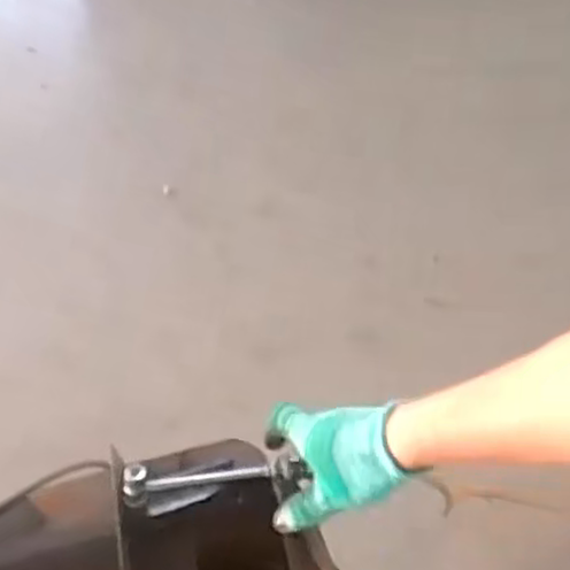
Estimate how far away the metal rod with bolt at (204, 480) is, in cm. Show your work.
Edges: (122, 498), (304, 464)
Real span ~ 15.2 cm
Span in pixels = sqrt((304 - 122)**2 + (498 - 464)**2) = 185 px
Focal length ~ 780 px
Distance from the camera = focal length * real span / span in pixels = 780 * 15.2 / 185 = 64.1 cm
